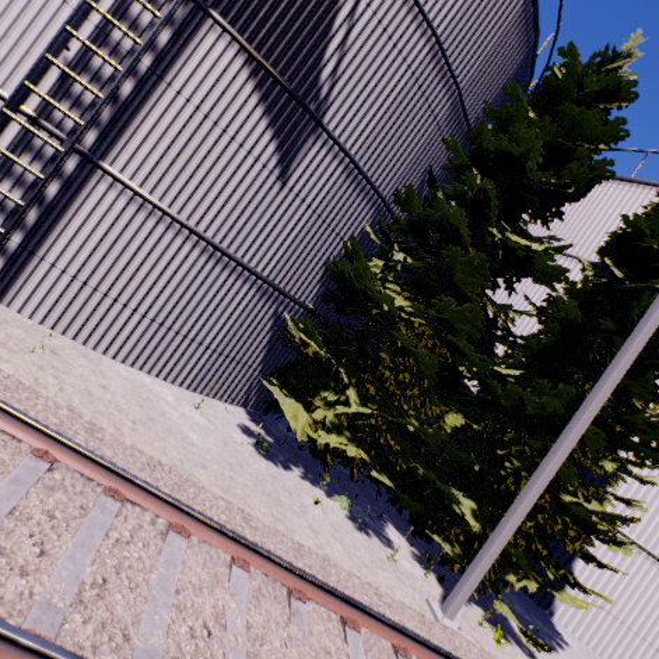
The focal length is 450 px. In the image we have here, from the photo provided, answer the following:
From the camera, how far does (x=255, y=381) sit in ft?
34.5

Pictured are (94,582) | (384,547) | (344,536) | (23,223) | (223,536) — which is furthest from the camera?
(384,547)

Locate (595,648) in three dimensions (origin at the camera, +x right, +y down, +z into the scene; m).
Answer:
(6.56, 7.83, 11.70)

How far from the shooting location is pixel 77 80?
6.48 m

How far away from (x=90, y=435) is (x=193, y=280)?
3677mm

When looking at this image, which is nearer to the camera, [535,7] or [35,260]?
[35,260]

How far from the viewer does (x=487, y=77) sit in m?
10.7

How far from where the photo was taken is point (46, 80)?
6.69m

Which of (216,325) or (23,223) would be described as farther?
(216,325)

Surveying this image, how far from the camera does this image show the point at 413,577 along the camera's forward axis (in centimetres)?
843

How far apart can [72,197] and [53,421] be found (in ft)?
12.9

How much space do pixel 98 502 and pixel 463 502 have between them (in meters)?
8.06

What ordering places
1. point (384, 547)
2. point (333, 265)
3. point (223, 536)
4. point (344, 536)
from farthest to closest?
point (333, 265) > point (384, 547) > point (344, 536) > point (223, 536)

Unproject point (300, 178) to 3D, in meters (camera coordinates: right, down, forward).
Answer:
(-0.59, -3.02, 8.69)

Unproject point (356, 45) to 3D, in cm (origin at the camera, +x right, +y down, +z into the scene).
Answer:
(50, -541, 816)

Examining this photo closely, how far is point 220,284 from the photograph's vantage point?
8731mm

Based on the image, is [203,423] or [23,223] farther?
[203,423]

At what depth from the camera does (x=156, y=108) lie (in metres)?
7.19

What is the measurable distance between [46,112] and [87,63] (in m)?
1.00

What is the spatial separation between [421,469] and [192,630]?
627 cm

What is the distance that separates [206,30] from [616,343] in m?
10.2

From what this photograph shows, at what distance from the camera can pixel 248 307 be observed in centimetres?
930

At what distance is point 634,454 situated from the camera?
407 inches
